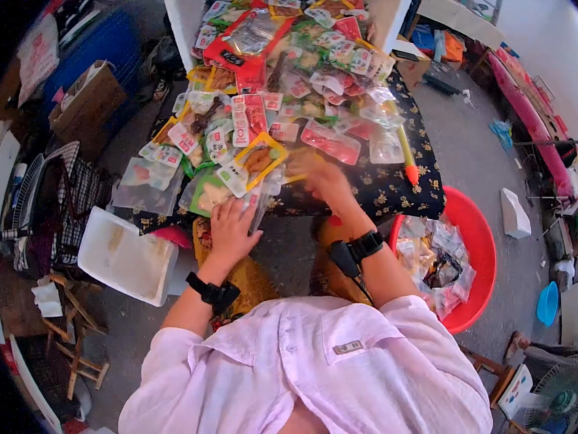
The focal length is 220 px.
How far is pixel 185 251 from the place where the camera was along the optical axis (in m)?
0.720

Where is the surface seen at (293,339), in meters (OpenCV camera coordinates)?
(0.003, 0.161, 0.262)

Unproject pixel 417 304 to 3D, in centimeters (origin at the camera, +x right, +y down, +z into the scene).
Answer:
(20.1, 14.1, 28.8)

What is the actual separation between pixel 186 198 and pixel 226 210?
0.367 ft

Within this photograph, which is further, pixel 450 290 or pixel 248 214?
pixel 450 290

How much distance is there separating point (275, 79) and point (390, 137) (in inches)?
12.23

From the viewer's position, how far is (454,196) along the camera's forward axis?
2.904ft

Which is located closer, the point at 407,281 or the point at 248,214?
the point at 407,281

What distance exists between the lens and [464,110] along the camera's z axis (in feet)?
4.209

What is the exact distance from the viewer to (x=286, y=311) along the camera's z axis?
0.370 meters

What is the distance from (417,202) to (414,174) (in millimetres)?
70

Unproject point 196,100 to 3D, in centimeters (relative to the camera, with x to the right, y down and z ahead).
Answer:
(-23.8, -28.7, 46.2)

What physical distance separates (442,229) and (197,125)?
1.040m

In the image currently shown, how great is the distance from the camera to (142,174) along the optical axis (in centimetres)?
44.2

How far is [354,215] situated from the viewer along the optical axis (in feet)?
1.193

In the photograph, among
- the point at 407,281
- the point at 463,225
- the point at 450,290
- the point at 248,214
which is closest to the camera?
the point at 407,281

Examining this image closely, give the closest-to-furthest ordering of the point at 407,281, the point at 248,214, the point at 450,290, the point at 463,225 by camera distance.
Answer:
the point at 407,281
the point at 248,214
the point at 450,290
the point at 463,225

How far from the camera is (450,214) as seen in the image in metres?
0.917

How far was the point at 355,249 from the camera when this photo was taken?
36.2 centimetres

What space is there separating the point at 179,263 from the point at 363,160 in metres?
0.657

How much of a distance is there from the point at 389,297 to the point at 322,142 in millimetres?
355

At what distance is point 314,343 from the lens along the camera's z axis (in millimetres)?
244

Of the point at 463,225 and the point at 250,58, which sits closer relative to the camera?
the point at 250,58
